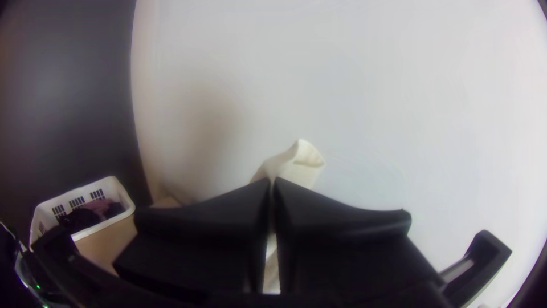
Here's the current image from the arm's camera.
Operator: Need depth of the point at (394, 64) from the camera. In inches, please. A rough figure will do.
Robot: Approx. 11 inches.
Operator: Is it the point at (277, 51) or the point at (169, 158) that's farther from the camera?
Robot: The point at (169, 158).
Operator: Which has more distance from the camera: the point at (136, 37) or the point at (414, 193)?
Robot: The point at (136, 37).
Operator: Estimate depth: the point at (356, 177). In inches, please. A rough figure will do.
Robot: Approx. 14 inches.
Operator: Tell me if the point at (356, 23) is beyond 20 inches from the camera.
Robot: No.
